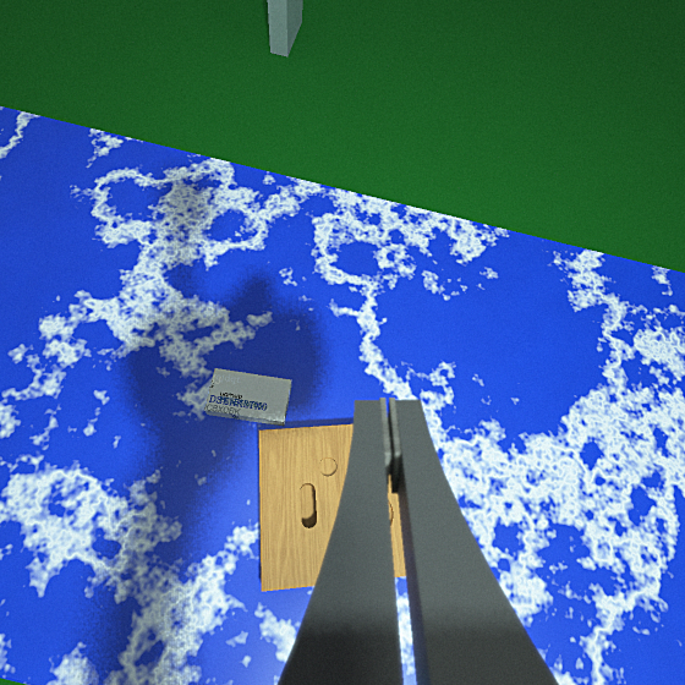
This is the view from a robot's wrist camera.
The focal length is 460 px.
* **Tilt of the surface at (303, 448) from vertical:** 90 deg
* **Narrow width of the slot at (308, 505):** 1.4 cm
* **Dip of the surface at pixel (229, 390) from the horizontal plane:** 0 deg
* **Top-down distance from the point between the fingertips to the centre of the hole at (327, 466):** 2.6 cm
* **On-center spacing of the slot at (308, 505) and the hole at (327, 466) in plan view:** 3.8 cm
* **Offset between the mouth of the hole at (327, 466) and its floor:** 0.3 cm
